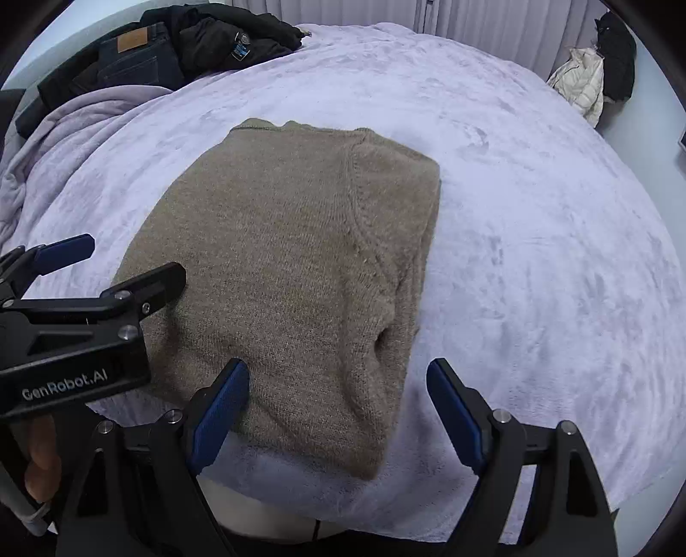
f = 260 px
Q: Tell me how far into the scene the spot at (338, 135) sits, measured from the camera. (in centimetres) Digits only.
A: 21.0
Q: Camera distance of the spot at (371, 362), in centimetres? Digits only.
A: 9.5
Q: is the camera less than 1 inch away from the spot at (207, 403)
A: no
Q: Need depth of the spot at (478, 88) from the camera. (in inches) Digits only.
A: 14.7
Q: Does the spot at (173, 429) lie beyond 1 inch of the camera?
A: yes
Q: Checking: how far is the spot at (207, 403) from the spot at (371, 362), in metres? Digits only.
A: 0.061
